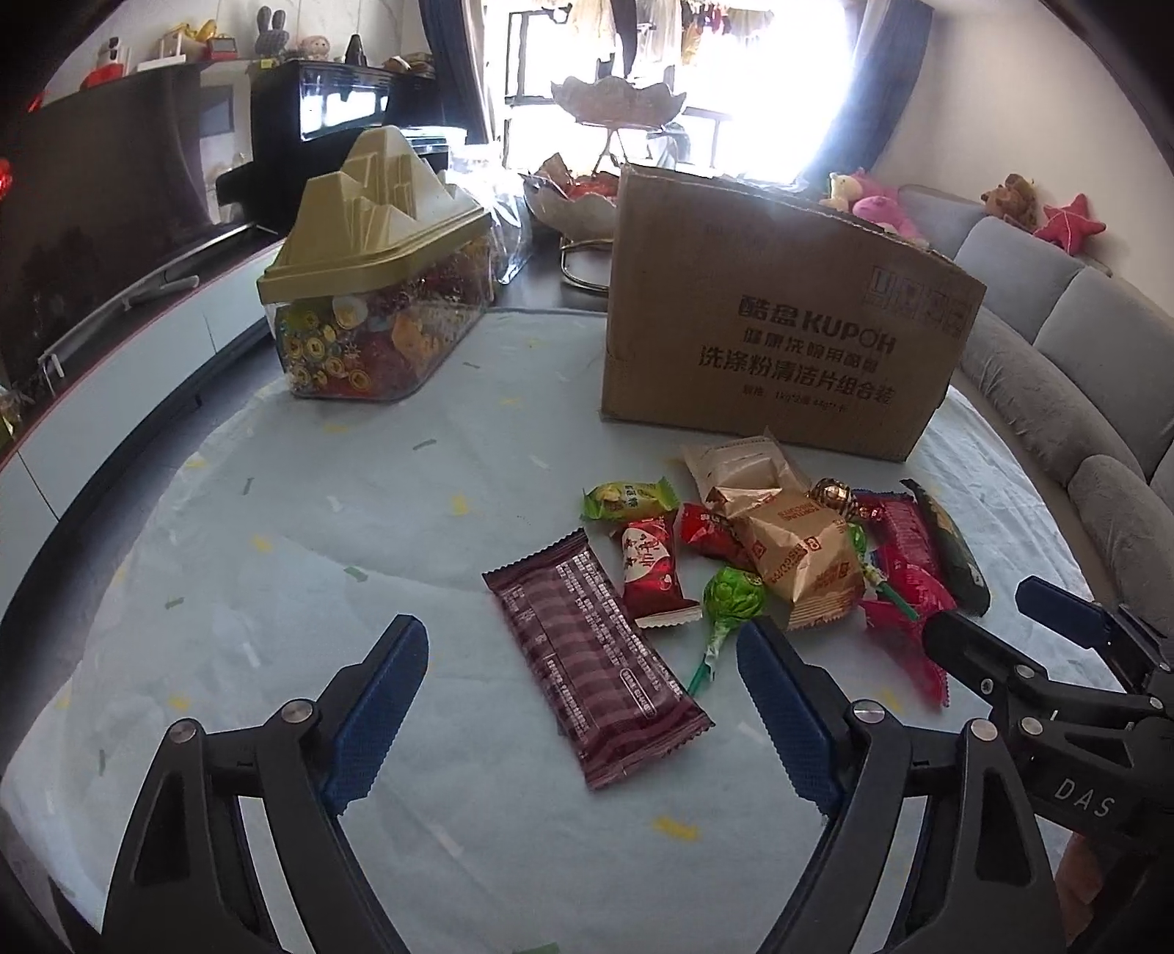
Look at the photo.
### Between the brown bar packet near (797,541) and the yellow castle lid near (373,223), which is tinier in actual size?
The brown bar packet.

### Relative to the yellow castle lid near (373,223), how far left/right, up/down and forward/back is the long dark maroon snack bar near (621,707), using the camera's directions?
Right by 143mm, down by 241mm, back by 80mm.

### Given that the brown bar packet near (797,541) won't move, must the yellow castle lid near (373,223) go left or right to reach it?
Right.

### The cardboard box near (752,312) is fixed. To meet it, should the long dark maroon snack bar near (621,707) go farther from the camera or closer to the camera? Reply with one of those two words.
Farther.

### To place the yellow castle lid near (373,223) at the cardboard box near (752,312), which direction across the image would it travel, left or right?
Right.

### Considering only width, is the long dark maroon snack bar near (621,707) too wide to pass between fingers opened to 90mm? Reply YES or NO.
NO.

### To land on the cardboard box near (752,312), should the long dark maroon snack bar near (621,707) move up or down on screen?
Up.

